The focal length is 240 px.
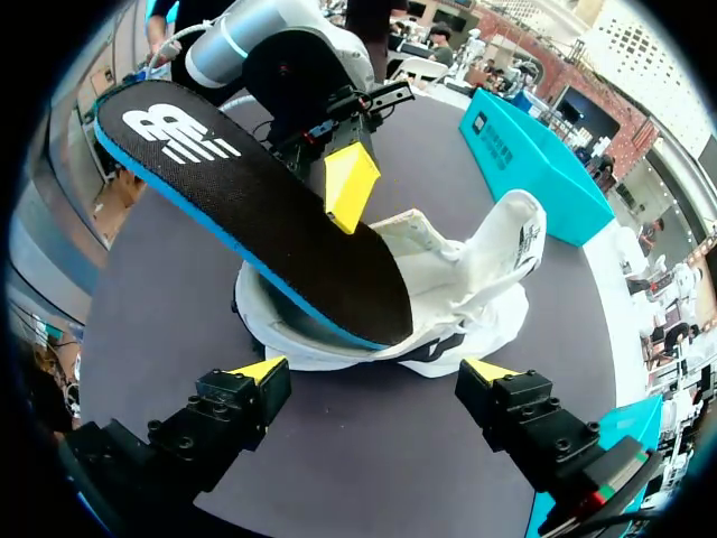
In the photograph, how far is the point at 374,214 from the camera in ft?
0.996

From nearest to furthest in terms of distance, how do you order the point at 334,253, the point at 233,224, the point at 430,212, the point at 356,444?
the point at 233,224
the point at 334,253
the point at 356,444
the point at 430,212

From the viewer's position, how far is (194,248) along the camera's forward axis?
22.1 cm

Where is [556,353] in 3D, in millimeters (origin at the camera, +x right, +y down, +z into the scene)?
(278, 120, 270)

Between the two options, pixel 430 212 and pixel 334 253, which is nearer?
pixel 334 253

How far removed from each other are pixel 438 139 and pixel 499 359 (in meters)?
0.467

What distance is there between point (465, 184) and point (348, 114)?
0.331 metres

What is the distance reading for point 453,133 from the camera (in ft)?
1.663

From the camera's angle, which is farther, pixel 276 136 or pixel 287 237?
pixel 276 136

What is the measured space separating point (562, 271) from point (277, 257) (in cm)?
49.5

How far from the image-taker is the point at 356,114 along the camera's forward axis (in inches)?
5.06

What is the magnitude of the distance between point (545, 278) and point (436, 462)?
13.26 inches

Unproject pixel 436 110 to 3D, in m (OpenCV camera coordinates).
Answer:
(0.187, -0.505, 0.577)

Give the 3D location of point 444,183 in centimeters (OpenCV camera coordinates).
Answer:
(12.0, -16.1, 37.8)

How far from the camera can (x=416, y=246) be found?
170 mm

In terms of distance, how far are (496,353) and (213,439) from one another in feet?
0.948

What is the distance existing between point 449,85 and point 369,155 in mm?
4697

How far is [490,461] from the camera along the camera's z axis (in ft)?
0.601

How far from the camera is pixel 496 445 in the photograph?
0.063 m

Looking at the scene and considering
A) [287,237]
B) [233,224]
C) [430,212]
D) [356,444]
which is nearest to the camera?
[233,224]

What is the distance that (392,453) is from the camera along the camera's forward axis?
0.580 feet

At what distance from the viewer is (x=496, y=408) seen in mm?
69

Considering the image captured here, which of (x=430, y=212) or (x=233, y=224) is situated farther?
(x=430, y=212)
